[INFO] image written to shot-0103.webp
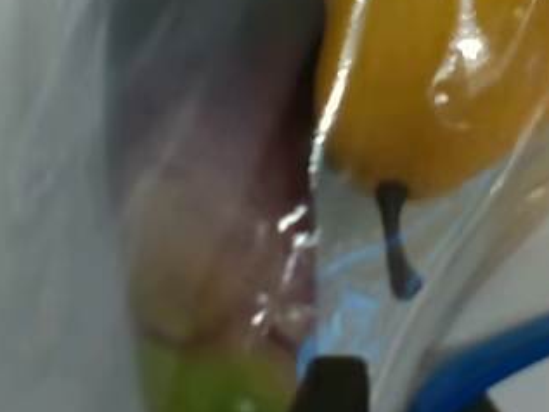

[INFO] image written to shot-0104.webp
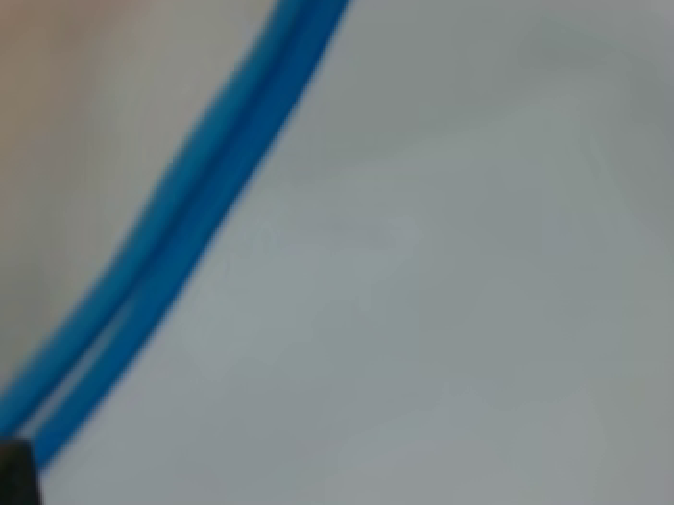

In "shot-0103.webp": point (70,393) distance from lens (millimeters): 233
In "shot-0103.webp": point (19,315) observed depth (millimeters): 243
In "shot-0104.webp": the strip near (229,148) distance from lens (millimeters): 298
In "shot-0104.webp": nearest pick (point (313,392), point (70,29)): point (313,392)
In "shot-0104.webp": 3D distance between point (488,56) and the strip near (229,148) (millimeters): 71
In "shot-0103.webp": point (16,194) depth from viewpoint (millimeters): 252
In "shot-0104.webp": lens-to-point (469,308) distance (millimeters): 275
